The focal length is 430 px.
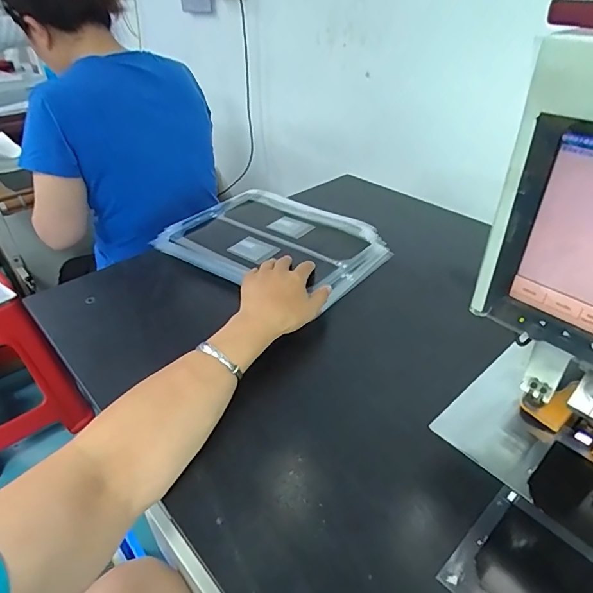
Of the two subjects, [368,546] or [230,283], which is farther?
[230,283]

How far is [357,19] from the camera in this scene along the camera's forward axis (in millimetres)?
1255

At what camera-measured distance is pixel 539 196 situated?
29.1cm

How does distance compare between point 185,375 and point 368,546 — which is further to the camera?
point 185,375

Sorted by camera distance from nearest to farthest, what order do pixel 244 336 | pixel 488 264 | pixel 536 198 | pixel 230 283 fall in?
pixel 536 198
pixel 488 264
pixel 244 336
pixel 230 283

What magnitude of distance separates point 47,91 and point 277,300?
644 mm

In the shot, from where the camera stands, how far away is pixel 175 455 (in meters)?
0.369

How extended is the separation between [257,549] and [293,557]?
1.14 inches

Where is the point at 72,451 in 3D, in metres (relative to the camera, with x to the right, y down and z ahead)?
(-0.181, 0.125, 0.351)

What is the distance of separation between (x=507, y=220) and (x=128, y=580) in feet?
1.543

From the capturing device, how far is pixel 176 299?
0.610 m

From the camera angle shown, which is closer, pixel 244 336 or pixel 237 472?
pixel 237 472

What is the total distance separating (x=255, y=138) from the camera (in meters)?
1.571

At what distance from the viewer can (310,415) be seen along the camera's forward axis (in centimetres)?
48.9

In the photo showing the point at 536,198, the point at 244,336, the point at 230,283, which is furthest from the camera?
the point at 230,283

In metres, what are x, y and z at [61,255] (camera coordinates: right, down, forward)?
(-0.652, -0.115, 1.206)

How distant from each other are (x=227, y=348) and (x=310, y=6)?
120.8 centimetres

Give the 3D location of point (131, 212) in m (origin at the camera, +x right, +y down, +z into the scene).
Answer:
(-0.335, -0.172, 0.882)

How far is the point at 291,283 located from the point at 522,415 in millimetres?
286

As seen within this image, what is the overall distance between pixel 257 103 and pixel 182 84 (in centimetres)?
67.4

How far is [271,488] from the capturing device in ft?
1.247

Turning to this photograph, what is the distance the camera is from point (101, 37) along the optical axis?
817 millimetres

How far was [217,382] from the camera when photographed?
0.415 m
